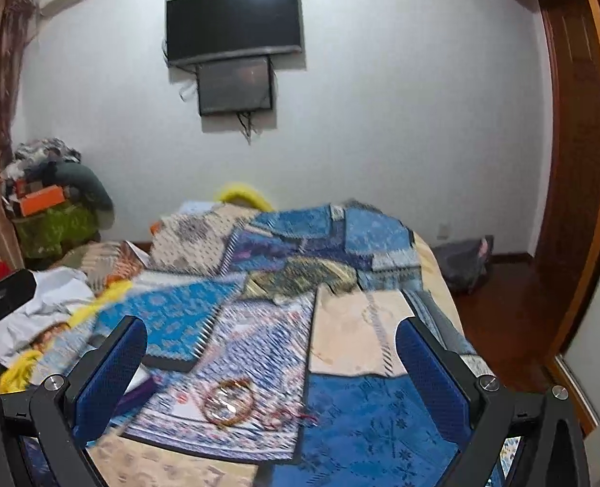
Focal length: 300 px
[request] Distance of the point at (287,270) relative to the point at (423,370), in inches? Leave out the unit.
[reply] 22
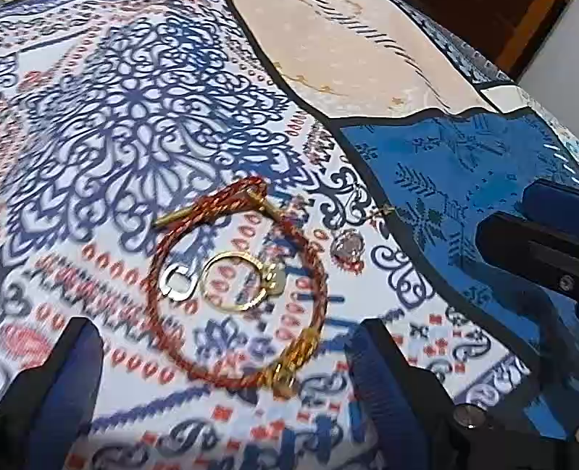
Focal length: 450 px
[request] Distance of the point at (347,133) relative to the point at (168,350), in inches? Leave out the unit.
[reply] 5
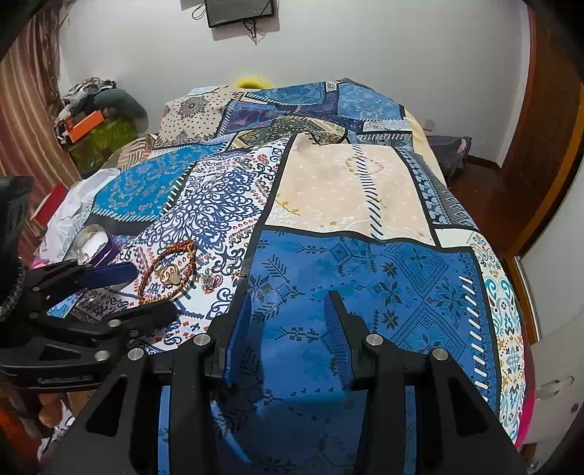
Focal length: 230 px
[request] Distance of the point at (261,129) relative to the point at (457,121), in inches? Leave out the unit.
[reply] 64
